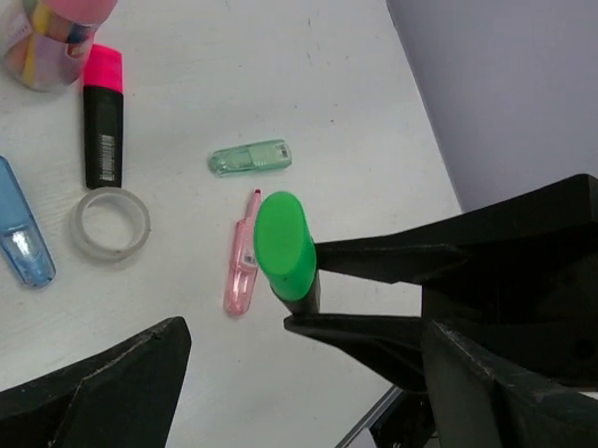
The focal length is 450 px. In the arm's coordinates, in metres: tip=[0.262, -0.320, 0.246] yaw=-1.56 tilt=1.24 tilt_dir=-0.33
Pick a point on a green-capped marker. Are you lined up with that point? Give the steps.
Green-capped marker: at (284, 242)
Where the gripper would land, going straight down: (90, 352)
Offset right in the image ≈ -0.019 m (measured in the arm's xy plane; from this camera angle, the point appears right of the landing spot)
Offset up in the image ≈ 0.023 m
Image right, in the arm's axes = (cos(yaw), sin(yaw)) = (cos(-1.56), sin(-1.56)) = (0.011, -1.000)
Image up, in the arm's axes = (-sin(yaw), cos(yaw)) = (1.000, 0.011)
Move = offset right · image right + offset up · image up = -0.019 · (0.011, -1.000) + 0.023 · (1.000, 0.011) = (0.023, 0.019) m
New position = tip + move = (0.262, -0.320) + (0.023, 0.019) = (0.285, -0.301) m
Distance to move = √(0.023² + 0.019²) = 0.030 m
Lined up (within 0.02 m)? 0.030 ≥ 0.02, so no
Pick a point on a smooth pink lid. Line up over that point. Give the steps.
Smooth pink lid: at (103, 69)
Where the gripper would land, going straight down: (90, 352)
Offset right in the image ≈ -0.021 m (measured in the arm's xy plane; from this camera angle, the point appears right of the landing spot)
Offset up in the image ≈ 0.200 m
Image right, in the arm's axes = (cos(yaw), sin(yaw)) = (cos(-1.56), sin(-1.56)) = (0.011, -1.000)
Image up, in the arm's axes = (-sin(yaw), cos(yaw)) = (1.000, 0.011)
Move = offset right · image right + offset up · image up = -0.021 · (0.011, -1.000) + 0.200 · (1.000, 0.011) = (0.200, 0.023) m
New position = tip + move = (0.262, -0.320) + (0.200, 0.023) = (0.462, -0.297) m
Distance to move = √(0.200² + 0.023²) = 0.201 m
Lined up to begin with (within 0.02 m)? 0.201 ≥ 0.02, so no
